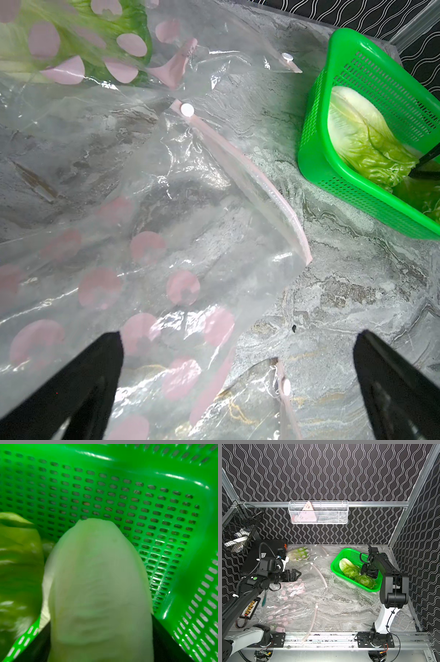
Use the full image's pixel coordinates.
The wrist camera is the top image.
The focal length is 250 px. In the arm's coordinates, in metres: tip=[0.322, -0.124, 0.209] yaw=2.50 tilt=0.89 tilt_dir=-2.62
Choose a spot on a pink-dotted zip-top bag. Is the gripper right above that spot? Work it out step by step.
Pink-dotted zip-top bag: pixel (217, 50)
Where the gripper would land: (160, 316)
Gap right in the image ~ 0.015 m
Gap up in the image ~ 0.234 m
Image right, in the arm's axes = (cos(yaw), sin(yaw)) = (cos(2.50), sin(2.50)) = (-0.801, 0.598)
Image up, in the arm's axes = (-sin(yaw), cos(yaw)) = (-0.598, -0.801)
Move = gap right * image right + gap up * image up = 0.015 * (-0.801, 0.598) + 0.234 * (-0.598, -0.801) = (-0.152, -0.178) m
Goal = tip + move = (0.322, -0.124) + (-0.152, -0.178) = (0.170, -0.302) m
Distance to move = sqrt((-0.152)**2 + (-0.178)**2) = 0.234 m
Lined up (within 0.02 m)? 0.234 >= 0.02, so no
